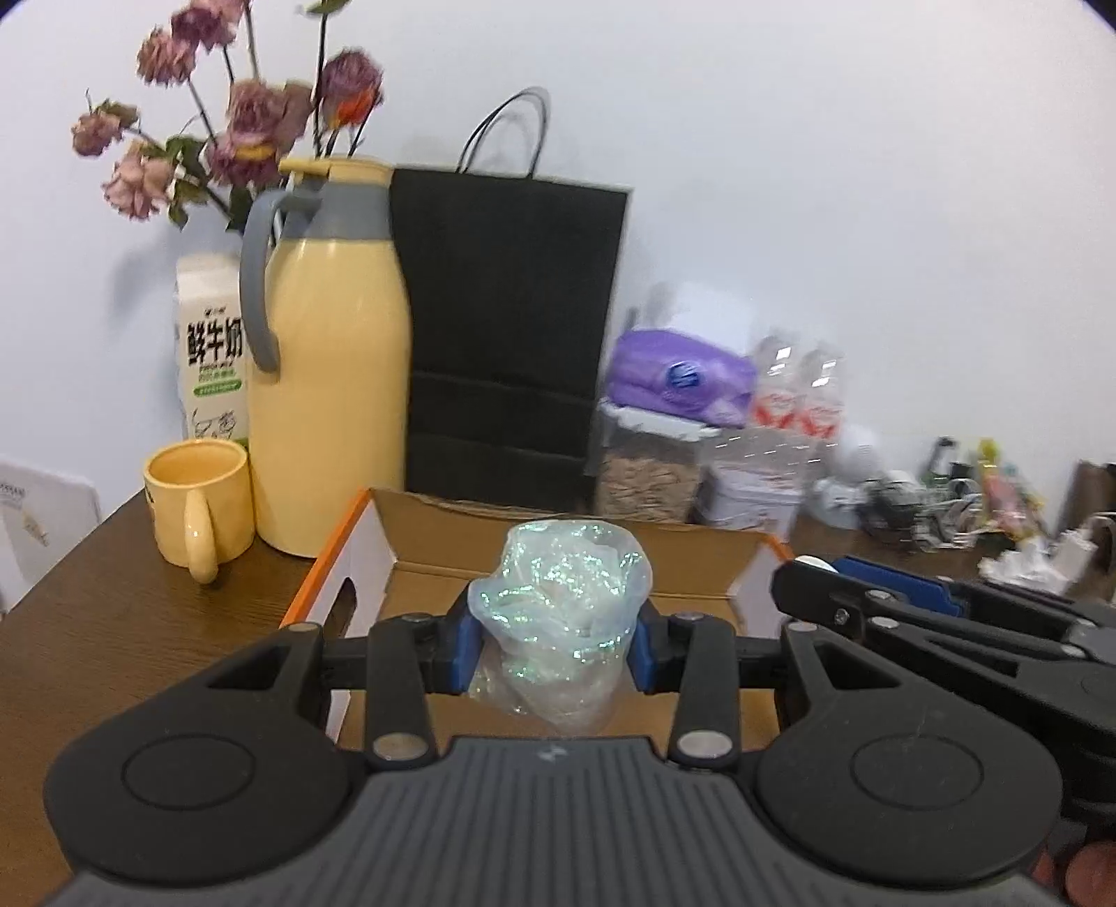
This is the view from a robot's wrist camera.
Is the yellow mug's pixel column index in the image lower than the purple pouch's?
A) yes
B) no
A
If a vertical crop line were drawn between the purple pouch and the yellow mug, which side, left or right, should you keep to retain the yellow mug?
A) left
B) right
A
